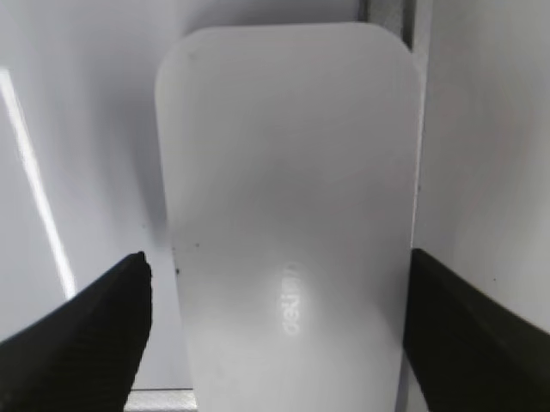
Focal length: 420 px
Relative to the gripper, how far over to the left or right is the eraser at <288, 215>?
right by 0.4 centimeters
